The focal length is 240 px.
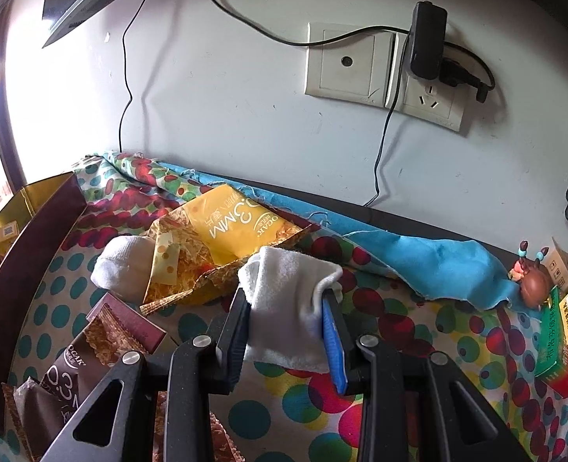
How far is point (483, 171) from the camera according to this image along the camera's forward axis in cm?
20.0

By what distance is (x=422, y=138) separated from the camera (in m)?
0.21

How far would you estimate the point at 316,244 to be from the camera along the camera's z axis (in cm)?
20.5

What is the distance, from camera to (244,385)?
0.399ft

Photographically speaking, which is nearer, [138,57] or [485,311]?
[485,311]

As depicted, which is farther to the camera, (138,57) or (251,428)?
(138,57)

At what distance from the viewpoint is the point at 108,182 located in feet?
0.93

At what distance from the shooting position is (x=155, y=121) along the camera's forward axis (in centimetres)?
31.7

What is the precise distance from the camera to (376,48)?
170mm

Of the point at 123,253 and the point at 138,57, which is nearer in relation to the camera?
the point at 123,253

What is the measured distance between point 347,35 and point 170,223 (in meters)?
0.23

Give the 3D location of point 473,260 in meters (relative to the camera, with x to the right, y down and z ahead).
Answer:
(0.175, 0.027, 0.172)

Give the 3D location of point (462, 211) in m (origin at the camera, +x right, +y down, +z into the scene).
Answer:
(0.220, -0.025, 0.238)

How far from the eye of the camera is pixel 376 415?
0.04m

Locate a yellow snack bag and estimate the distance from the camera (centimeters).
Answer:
(231, 226), 17.1 centimeters

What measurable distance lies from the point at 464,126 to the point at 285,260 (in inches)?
9.34

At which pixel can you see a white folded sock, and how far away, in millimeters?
(286,305), 104 millimeters

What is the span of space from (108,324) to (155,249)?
6.1 cm

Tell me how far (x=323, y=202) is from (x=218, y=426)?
0.26 metres

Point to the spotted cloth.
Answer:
(325,395)
